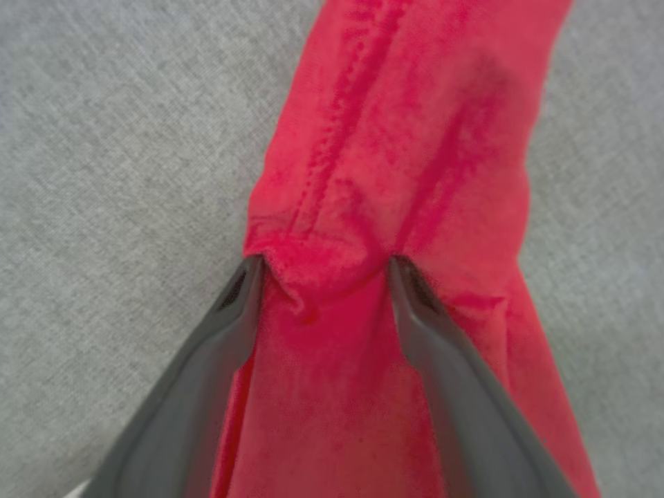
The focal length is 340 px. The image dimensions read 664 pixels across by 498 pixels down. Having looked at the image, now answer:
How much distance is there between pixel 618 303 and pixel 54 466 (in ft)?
0.578

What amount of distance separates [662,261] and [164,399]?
14.3 centimetres

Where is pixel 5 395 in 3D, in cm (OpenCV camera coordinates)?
(-9.1, 4.1, 8.7)

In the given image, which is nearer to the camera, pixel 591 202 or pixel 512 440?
pixel 512 440

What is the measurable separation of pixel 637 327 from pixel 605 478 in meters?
0.062

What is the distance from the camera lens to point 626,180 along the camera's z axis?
95 mm

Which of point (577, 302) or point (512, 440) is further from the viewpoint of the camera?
point (577, 302)

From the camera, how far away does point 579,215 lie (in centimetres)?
9.4

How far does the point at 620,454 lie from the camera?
0.120m

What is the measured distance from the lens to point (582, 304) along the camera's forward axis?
101 millimetres

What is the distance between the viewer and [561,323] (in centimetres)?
10.1

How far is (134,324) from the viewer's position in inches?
3.49

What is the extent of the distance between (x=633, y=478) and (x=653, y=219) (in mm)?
102

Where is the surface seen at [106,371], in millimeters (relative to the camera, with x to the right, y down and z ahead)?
(-62, 34, 90)

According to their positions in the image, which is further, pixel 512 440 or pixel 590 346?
pixel 590 346

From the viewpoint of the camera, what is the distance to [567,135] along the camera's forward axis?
0.089m

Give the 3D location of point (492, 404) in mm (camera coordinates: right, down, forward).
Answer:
(30, 29, 62)

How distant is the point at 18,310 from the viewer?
0.085 meters

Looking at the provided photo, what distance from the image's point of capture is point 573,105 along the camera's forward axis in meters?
0.088
